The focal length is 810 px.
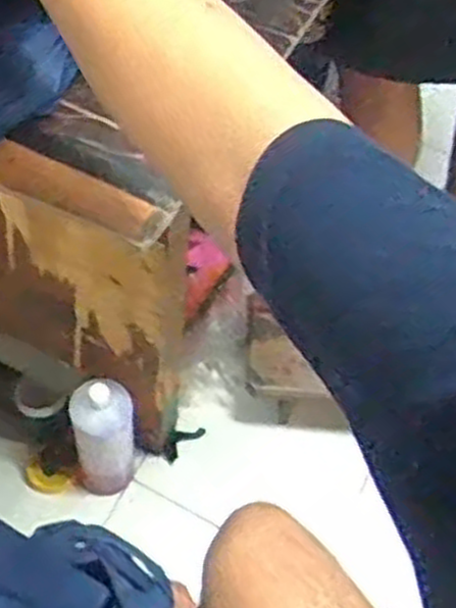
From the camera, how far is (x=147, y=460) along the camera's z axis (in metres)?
1.25

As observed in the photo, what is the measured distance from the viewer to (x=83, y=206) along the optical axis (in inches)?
19.49

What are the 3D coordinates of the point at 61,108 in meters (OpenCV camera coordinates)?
(-0.117, -0.137, 0.547)

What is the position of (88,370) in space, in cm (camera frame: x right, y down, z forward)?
(-19.3, 9.0, 110.3)

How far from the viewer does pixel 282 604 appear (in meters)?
0.63

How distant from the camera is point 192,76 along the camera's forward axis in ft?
1.16

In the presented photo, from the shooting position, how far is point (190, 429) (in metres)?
1.28

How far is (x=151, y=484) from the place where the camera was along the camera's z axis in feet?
4.08

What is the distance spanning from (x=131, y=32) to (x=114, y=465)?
0.88 m

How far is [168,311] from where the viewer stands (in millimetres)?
909

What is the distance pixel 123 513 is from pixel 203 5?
3.176ft

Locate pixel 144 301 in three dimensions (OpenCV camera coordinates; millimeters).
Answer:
(-96, -4, 912)

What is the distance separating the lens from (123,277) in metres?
0.89

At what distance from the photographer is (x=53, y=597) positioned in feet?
2.33
